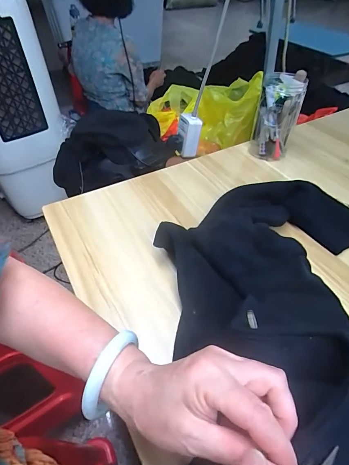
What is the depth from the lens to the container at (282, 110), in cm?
61.7
